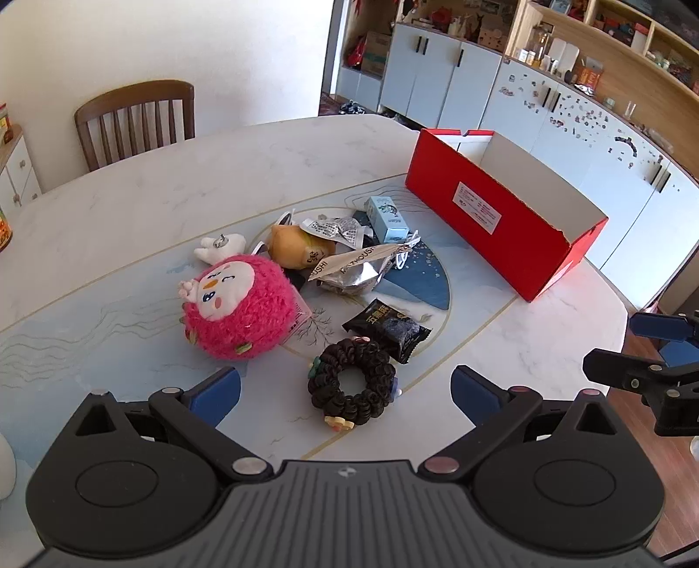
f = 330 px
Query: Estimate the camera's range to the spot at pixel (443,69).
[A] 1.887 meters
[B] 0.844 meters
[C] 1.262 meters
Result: [A]
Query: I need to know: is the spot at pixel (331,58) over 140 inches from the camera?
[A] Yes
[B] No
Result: [B]
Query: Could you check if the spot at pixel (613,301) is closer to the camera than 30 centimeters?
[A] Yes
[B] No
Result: [B]
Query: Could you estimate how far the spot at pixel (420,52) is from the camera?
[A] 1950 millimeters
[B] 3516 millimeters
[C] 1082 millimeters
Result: [A]
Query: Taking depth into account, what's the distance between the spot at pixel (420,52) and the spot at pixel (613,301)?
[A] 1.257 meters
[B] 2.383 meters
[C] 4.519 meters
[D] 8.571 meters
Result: [B]
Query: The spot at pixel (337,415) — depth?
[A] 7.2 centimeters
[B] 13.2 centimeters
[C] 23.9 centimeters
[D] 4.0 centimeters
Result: [C]
